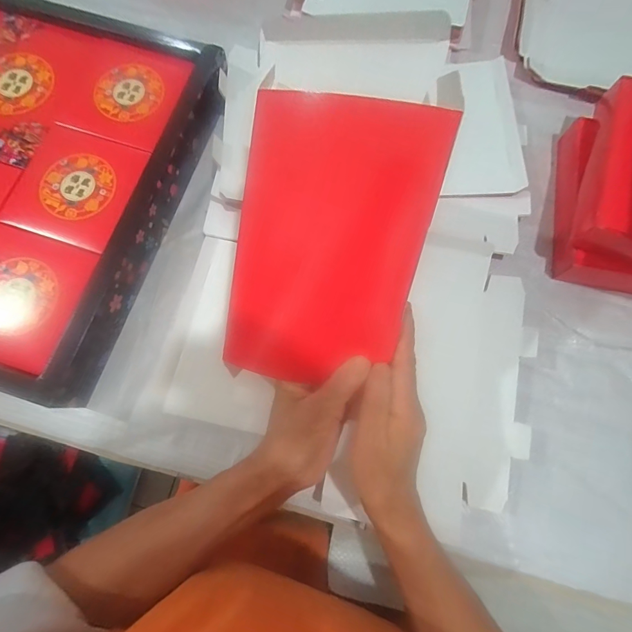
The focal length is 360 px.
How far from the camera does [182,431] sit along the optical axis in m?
0.37

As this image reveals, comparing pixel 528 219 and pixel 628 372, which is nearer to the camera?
pixel 628 372

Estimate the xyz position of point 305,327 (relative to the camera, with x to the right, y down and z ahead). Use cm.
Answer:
(-0.8, 0.9, 28.7)

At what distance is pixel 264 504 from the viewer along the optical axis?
0.26 meters

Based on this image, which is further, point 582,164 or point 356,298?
point 582,164

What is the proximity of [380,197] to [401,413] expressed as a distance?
155mm

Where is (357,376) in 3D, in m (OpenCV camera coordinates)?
(0.029, 0.043, 0.256)

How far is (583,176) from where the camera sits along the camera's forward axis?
40.1cm

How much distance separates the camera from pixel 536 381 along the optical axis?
1.261 ft

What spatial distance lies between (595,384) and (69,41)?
2.384 ft

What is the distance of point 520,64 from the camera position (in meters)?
0.49

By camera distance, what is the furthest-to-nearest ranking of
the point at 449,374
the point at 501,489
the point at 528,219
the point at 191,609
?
the point at 528,219 > the point at 449,374 > the point at 501,489 > the point at 191,609

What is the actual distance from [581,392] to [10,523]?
1019mm

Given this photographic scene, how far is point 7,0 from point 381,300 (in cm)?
58.2

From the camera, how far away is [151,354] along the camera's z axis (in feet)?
1.26

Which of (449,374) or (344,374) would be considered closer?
(344,374)

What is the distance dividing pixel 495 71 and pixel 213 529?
22.84 inches

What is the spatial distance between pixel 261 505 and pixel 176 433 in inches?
5.85

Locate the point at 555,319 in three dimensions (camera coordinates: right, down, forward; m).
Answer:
(0.269, 0.004, 0.404)

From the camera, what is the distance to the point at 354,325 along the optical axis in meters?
0.29

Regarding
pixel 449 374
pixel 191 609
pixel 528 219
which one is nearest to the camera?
pixel 191 609

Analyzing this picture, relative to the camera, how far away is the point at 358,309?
28.6cm

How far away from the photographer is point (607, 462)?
1.193 feet
